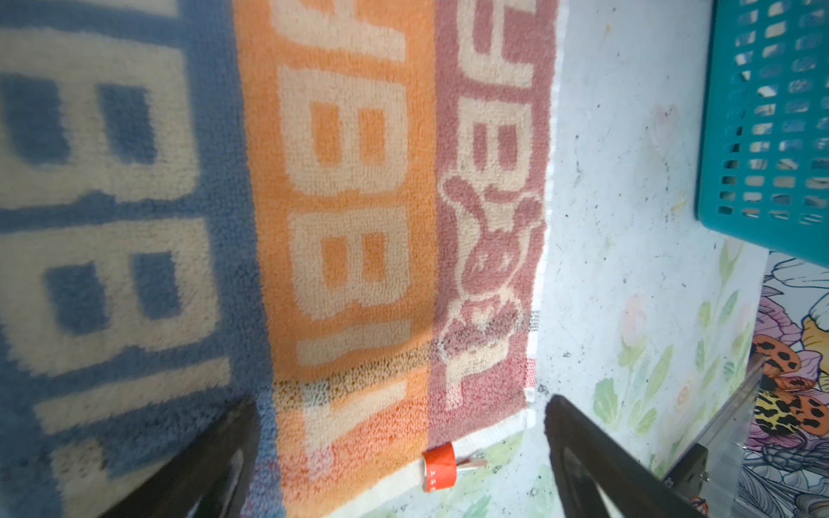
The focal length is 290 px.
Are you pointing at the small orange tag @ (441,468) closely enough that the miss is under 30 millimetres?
No
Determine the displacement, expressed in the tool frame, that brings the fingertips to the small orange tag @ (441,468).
19 millimetres right, 61 millimetres down, 18 millimetres forward
